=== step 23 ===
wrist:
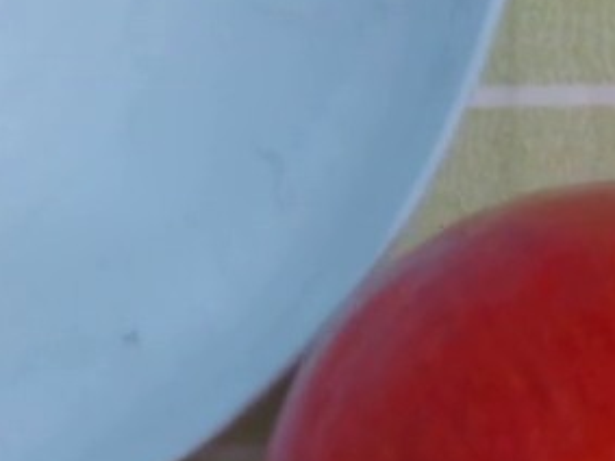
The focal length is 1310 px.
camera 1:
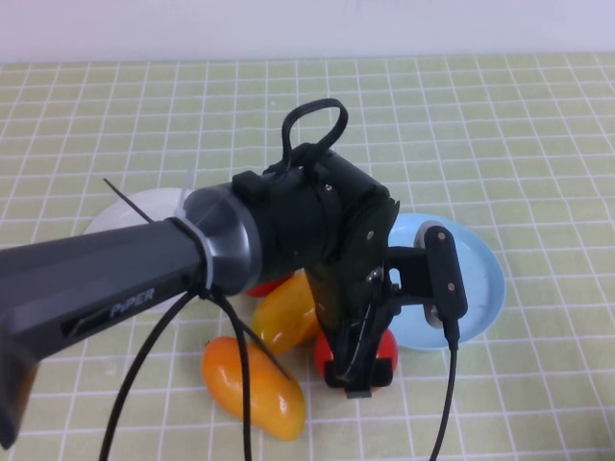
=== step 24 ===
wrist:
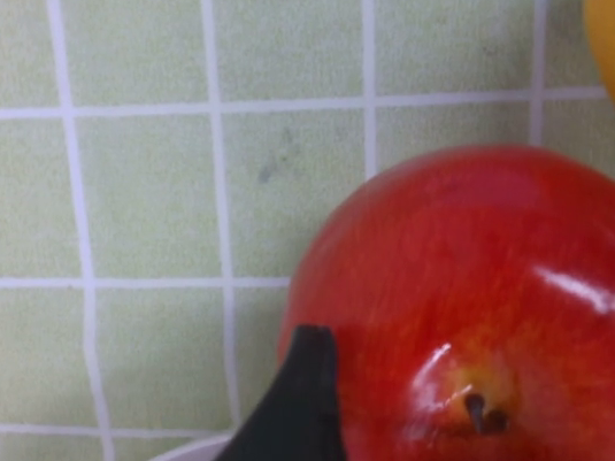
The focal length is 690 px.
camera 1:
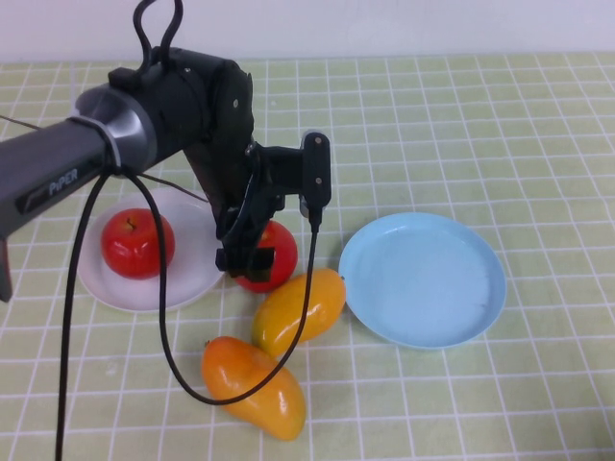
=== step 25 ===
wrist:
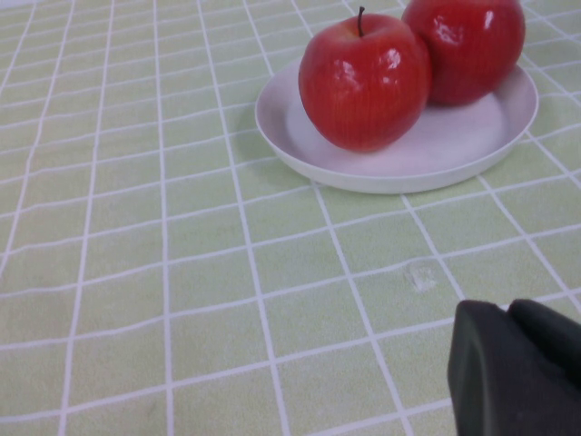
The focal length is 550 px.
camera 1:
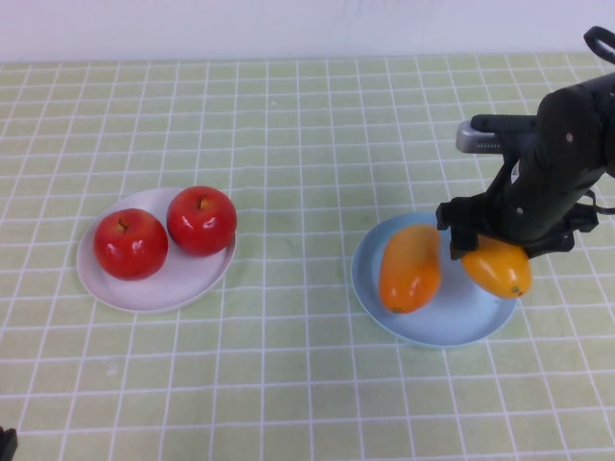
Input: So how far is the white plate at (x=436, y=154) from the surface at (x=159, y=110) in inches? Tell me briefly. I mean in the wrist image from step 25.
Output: Approximately 8.8 inches.
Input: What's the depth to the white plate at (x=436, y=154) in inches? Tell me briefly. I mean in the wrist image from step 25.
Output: Maybe 13.7 inches.
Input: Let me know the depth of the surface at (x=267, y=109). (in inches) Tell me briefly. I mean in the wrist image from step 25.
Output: 15.6 inches or so.
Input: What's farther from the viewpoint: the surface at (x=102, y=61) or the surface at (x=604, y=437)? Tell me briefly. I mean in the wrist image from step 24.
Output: Farther: the surface at (x=102, y=61)
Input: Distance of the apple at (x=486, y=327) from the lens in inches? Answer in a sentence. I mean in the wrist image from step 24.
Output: It's about 4.4 inches away.
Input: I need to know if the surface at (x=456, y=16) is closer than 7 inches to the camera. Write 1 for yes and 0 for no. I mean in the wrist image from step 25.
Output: 0
